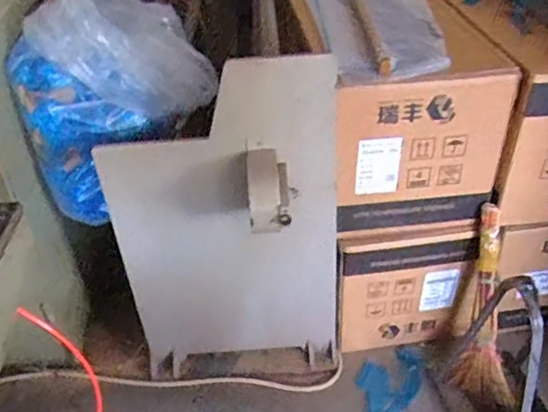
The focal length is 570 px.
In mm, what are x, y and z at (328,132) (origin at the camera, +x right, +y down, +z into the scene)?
(128, -172, 1338)

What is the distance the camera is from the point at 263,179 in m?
1.29

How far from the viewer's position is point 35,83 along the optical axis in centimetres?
141.3

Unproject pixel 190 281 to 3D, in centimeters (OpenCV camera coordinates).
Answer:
(-23.6, 21.4, 160.8)

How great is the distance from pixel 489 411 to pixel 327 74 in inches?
39.73

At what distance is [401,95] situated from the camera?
4.295 feet

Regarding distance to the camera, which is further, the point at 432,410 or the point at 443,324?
the point at 443,324

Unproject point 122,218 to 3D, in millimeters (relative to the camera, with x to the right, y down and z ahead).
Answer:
(-394, 33, 1480)

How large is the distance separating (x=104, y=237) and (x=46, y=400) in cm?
60.3

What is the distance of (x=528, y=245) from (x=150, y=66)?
1127 millimetres

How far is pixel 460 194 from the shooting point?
58.53 inches

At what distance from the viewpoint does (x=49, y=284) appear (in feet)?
5.31

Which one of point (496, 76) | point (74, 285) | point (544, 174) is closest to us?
point (496, 76)

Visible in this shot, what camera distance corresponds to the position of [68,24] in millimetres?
1350

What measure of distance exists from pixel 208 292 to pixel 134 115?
0.53m

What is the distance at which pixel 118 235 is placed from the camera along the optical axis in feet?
4.94

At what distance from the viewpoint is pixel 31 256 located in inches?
62.51

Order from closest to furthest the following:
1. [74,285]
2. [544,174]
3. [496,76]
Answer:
[496,76] → [544,174] → [74,285]

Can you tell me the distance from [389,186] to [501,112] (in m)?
0.32

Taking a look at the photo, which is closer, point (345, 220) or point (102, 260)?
point (345, 220)

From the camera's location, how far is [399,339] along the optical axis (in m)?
1.76

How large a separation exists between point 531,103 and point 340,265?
2.069 ft

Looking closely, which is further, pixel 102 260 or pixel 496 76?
pixel 102 260
